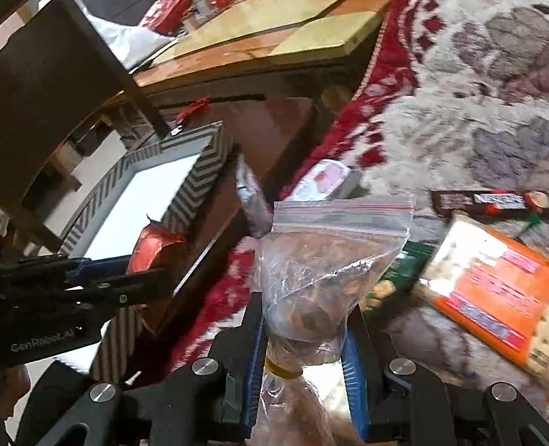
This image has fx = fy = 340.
(1) Work out how far pixel (377, 131) is from the camera's viewpoint.
1) 341 mm
2) 712 mm
Solution: 1
(2) Work out how far pixel (428, 356) is from the camera's viewpoint.
1) 172 mm
2) 84 mm
3) 41 mm
4) 353 mm
Solution: 1
(3) Work out how far pixel (166, 145) is from the camera's viewpoint.
1) 473 mm
2) 231 mm
3) 113 mm
4) 55 mm
Solution: 1
(4) Work out how far pixel (165, 17) is from the camera's viewpoint.
1) 1373 mm
2) 2785 mm
Solution: 1
(5) Work out how far pixel (461, 243) is from the camera's viewpoint.
1) 183 mm
2) 401 mm
Solution: 1
